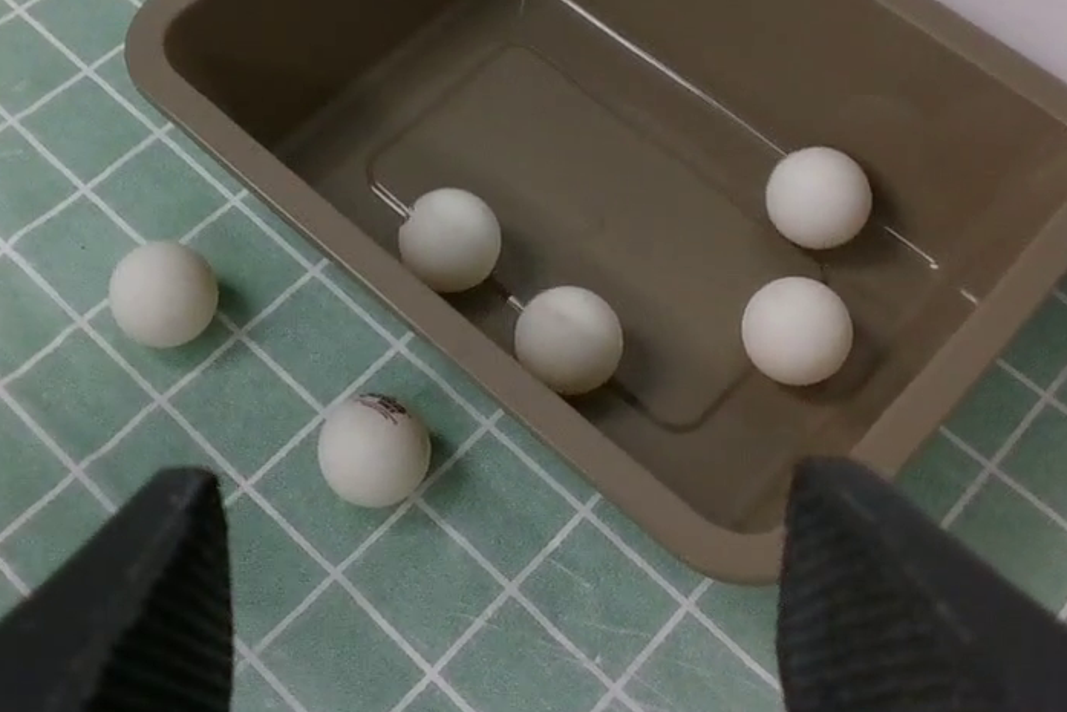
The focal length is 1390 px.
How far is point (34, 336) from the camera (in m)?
0.536
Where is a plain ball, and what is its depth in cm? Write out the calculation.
Position in the image: (818, 182)
Endpoints: (766, 198), (871, 198)
Apparent span = 871 − 766 = 105 px
Real span ≈ 4.0 cm
Depth = focal length × real span / apparent span = 1390 × 4.0 / 105 = 53.0 cm
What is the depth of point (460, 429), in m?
0.519
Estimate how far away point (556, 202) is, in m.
0.571
